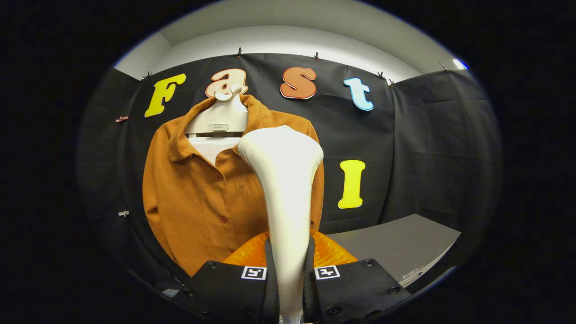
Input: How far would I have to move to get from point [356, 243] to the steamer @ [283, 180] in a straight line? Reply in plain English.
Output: The 3D distance between point [356, 243] and the steamer @ [283, 180] comes to 0.399 m.
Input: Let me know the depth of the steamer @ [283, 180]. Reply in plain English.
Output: The camera sees the steamer @ [283, 180] at a depth of 0.112 m.
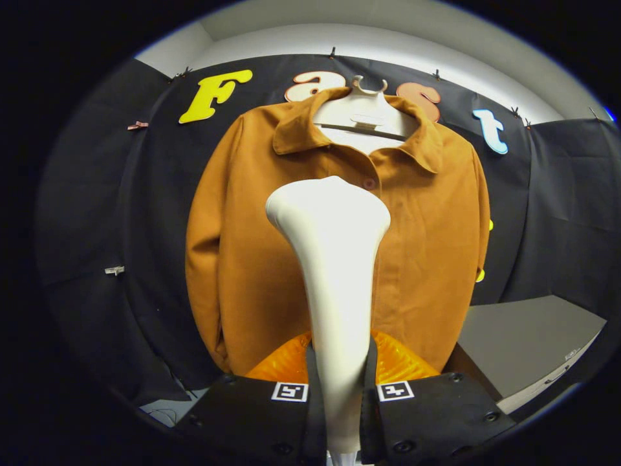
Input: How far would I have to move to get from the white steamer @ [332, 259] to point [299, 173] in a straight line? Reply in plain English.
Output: The 3D distance between the white steamer @ [332, 259] and point [299, 173] comes to 0.176 m.
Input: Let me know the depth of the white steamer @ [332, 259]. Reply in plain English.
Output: The camera sees the white steamer @ [332, 259] at a depth of 0.110 m.
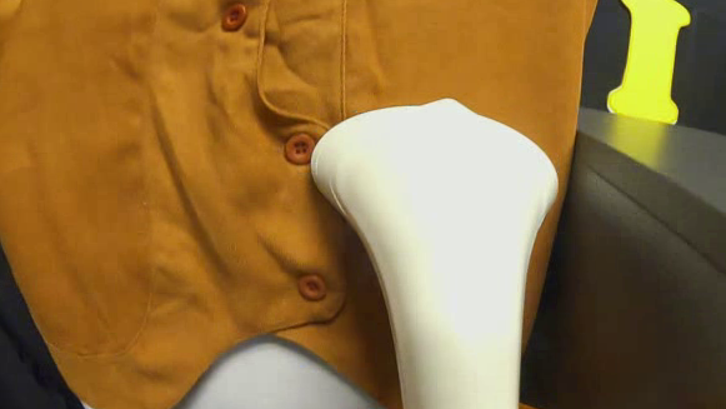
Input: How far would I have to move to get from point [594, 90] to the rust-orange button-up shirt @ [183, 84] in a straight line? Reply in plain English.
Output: The 3D distance between point [594, 90] and the rust-orange button-up shirt @ [183, 84] comes to 0.655 m.
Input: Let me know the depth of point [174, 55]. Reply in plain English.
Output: The camera sees point [174, 55] at a depth of 0.191 m.
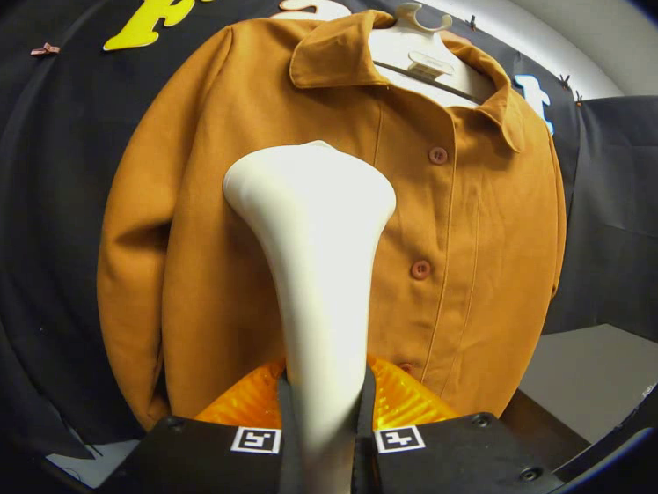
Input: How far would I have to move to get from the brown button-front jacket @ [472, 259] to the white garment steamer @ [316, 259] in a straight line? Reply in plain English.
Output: The 3D distance between the brown button-front jacket @ [472, 259] and the white garment steamer @ [316, 259] comes to 0.161 m.
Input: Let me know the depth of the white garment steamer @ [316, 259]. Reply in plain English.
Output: The camera sees the white garment steamer @ [316, 259] at a depth of 0.112 m.
